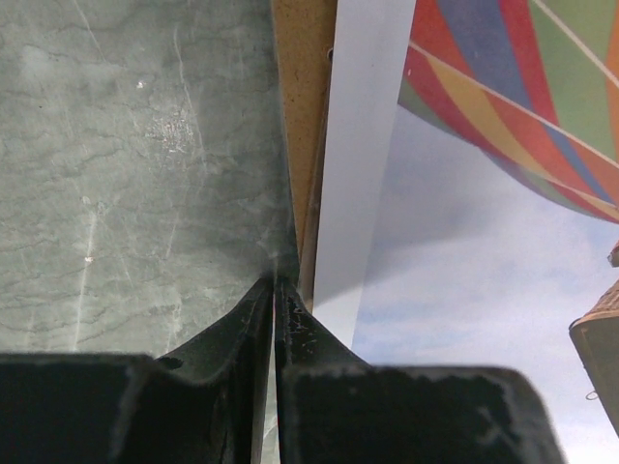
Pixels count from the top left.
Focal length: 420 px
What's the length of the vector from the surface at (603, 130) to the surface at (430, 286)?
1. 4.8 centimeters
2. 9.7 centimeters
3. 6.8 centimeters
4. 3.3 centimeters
3.
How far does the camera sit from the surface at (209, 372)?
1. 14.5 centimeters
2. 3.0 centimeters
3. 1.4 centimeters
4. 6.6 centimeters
4.
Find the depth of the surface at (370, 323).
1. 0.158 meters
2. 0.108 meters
1.
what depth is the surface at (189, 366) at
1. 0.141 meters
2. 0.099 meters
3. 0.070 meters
3.
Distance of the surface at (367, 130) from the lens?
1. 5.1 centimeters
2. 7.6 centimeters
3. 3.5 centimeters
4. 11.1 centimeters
4.
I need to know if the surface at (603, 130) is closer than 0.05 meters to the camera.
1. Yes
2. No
2.
